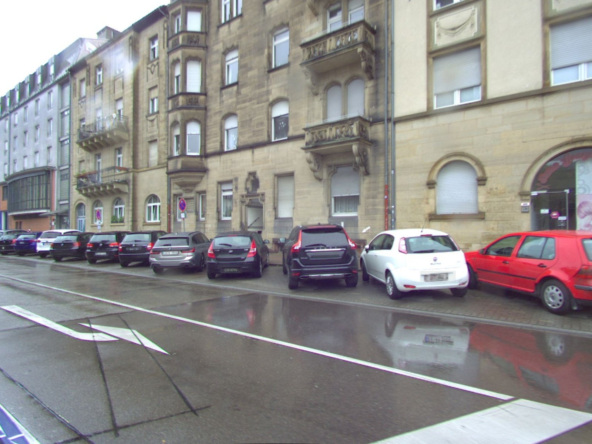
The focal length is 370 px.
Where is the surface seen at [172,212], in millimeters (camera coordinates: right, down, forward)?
(-7904, -575, 23244)

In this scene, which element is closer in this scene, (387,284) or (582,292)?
(582,292)

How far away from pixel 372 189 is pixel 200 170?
10.7 m

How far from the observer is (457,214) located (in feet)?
42.9

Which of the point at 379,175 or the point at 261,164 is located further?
the point at 261,164

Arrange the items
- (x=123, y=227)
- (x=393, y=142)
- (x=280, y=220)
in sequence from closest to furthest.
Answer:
1. (x=393, y=142)
2. (x=280, y=220)
3. (x=123, y=227)

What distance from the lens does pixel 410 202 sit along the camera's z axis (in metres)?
14.1

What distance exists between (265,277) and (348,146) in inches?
255

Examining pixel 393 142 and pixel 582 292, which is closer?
pixel 582 292

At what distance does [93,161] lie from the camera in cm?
2919

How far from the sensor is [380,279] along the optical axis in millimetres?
9245

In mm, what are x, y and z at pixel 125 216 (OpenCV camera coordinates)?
(-12211, -371, 25888)

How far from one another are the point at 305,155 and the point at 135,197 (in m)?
15.5

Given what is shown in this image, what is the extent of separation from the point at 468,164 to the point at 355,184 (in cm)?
441

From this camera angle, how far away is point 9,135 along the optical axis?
44269mm

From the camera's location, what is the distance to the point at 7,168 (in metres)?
44.0

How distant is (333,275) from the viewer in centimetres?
896

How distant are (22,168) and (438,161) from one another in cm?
4595

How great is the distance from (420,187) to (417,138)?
1763mm

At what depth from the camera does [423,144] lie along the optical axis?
45.5ft

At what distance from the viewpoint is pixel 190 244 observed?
1285 centimetres

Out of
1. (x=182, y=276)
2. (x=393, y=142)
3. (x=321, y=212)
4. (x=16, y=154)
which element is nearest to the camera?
(x=182, y=276)

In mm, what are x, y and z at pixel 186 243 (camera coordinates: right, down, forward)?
(-3852, 728, 12771)
